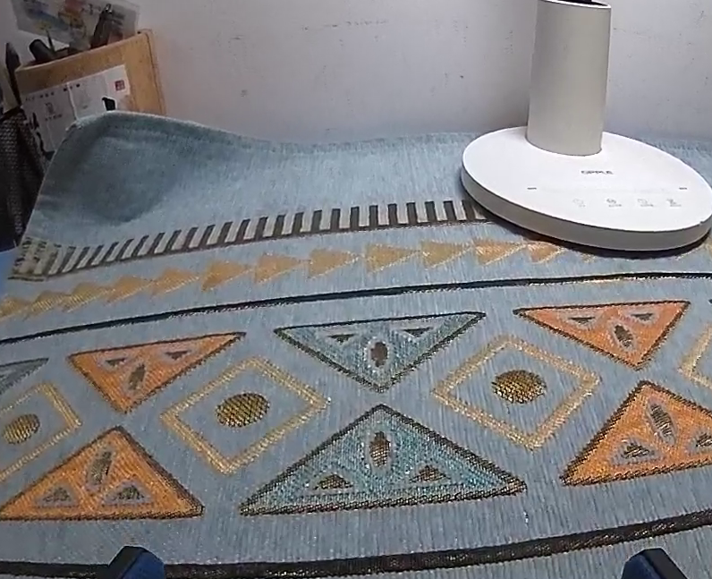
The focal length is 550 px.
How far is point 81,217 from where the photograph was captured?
31.9 cm

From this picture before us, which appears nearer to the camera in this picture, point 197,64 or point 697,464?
point 697,464

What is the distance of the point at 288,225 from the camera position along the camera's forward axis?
0.30 meters

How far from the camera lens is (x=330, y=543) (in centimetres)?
14.2

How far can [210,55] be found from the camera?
35.6 cm

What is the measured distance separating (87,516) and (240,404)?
0.223 feet

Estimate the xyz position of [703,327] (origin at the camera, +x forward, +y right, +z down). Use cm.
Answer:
(20.5, 15.0, 1.0)

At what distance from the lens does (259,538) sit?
0.15 m

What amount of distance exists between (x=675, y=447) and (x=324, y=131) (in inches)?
12.36

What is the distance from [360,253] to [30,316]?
0.590 ft

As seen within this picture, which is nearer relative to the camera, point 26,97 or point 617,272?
point 617,272

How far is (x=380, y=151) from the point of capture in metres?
0.38

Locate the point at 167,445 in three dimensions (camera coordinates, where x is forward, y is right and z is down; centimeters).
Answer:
(17.9, -6.7, 5.2)

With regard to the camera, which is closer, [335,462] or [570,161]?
[335,462]

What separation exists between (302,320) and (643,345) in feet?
0.46

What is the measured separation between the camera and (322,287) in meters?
0.25

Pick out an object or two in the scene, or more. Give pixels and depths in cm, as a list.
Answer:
- white desk lamp [588,191]: 27.8 cm
- cardboard box [100,83]: 28.9 cm
- blue woven mat [395,334]: 21.6 cm

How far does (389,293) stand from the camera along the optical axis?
0.781 ft
